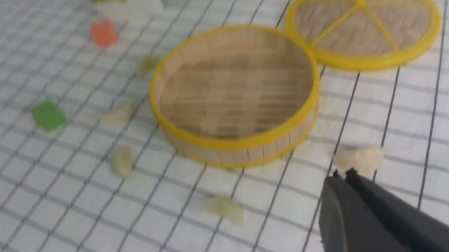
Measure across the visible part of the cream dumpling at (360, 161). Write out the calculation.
Real size ≈ 5.4 cm
Opposite edges: (334, 163), (382, 160)
Apparent size = √((382 - 334)² + (163 - 160)²) = 48 px
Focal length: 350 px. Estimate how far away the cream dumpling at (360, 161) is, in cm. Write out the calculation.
Depth = focal length × real size / apparent size = 350 × 5.4 / 48 = 39.4 cm
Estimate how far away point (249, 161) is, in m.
0.436
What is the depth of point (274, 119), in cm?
44.7
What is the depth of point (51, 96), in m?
0.616
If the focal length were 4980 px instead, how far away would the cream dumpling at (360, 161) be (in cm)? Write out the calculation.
Depth = focal length × real size / apparent size = 4980 × 5.4 / 48 = 560.2 cm
